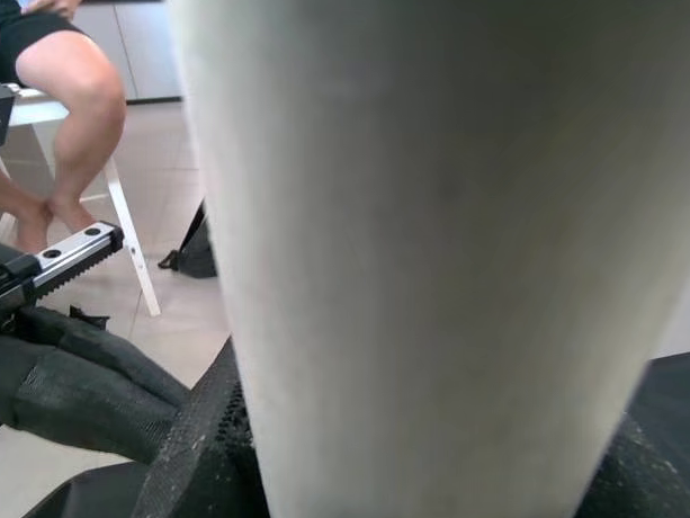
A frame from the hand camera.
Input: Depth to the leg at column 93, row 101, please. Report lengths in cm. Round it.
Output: 88 cm
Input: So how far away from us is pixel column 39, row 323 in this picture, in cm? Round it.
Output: 16 cm
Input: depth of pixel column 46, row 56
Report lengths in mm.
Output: 848 mm
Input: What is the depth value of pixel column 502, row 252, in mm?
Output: 45 mm
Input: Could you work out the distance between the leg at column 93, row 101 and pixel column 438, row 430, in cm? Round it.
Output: 103 cm
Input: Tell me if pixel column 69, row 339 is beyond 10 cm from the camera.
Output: yep
